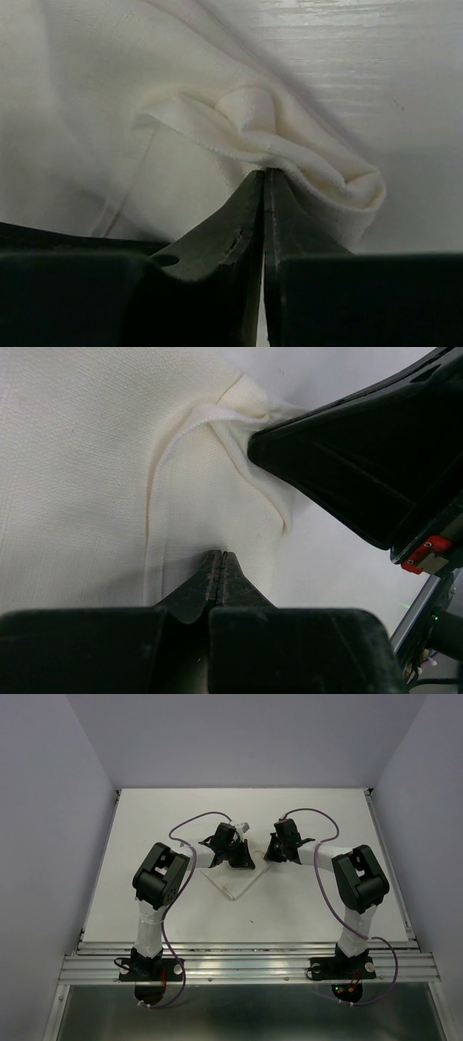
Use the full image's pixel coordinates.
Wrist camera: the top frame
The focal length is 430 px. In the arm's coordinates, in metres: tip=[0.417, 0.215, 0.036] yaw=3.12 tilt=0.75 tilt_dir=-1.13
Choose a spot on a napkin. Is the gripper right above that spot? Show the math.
Napkin: at (72, 56)
Going straight down, the gripper lands at: (273, 173)
Error right in the image ≈ -0.078 m
Error up in the image ≈ 0.041 m
Image right, in the arm's axes = (cos(yaw), sin(yaw)) = (cos(3.12), sin(3.12)) = (-1.000, 0.022)
Image up, in the arm's axes = (-sin(yaw), cos(yaw)) = (-0.022, -1.000)
Move = error right · image right + error up · image up = -0.078 · (-1.000, 0.022) + 0.041 · (-0.022, -1.000) = (0.077, -0.043) m
Goal = tip + move = (0.417, 0.215) + (0.077, -0.043) = (0.494, 0.172) m
Length of the move = √(0.077² + (-0.043)²) = 0.088 m
Lined up (within 0.02 m)? 0.088 ≥ 0.02, so no
